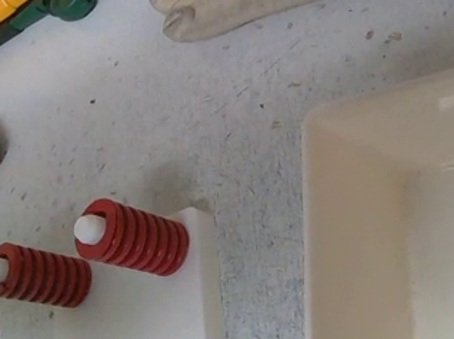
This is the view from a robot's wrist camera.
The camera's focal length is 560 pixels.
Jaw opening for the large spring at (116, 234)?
Approx. 2.9cm.

